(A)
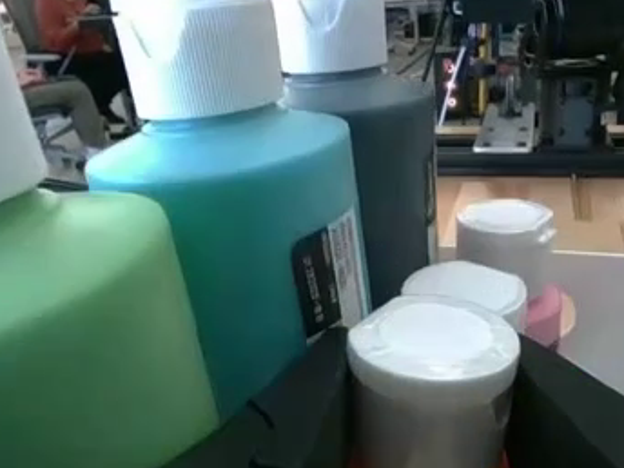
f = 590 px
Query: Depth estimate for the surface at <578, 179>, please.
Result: 0.467 metres.
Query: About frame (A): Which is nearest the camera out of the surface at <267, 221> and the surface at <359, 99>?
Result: The surface at <267, 221>.
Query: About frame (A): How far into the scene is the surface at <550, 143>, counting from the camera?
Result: 0.485 metres.
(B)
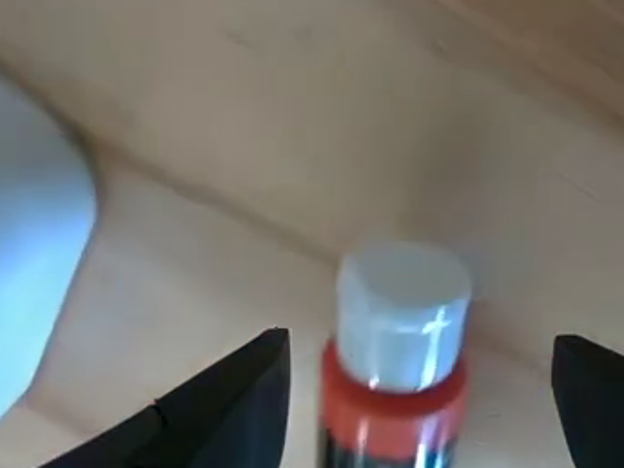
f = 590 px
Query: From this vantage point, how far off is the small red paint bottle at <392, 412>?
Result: 0.118 metres.
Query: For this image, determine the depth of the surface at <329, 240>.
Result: 0.142 metres.
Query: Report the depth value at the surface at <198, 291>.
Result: 0.164 metres.
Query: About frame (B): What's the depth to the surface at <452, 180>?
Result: 0.124 metres.
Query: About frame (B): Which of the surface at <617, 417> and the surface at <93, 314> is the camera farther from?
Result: The surface at <93, 314>.
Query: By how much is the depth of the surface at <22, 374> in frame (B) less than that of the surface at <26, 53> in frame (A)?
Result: 3.654 metres.
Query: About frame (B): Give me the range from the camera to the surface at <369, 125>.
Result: 0.126 metres.
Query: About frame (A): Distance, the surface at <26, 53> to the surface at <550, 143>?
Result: 4.020 metres.
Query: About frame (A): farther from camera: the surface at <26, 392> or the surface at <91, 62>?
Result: The surface at <91, 62>.
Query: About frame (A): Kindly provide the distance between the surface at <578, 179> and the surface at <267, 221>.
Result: 0.434 metres.
